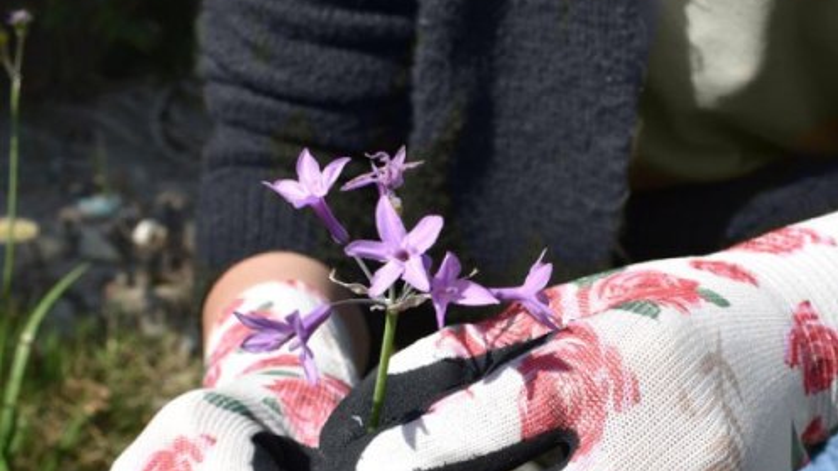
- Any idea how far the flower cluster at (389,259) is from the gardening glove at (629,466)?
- Approximately 3.9 inches.
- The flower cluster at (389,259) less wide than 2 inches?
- No.
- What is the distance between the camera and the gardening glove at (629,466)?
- Approximately 22.9 inches.
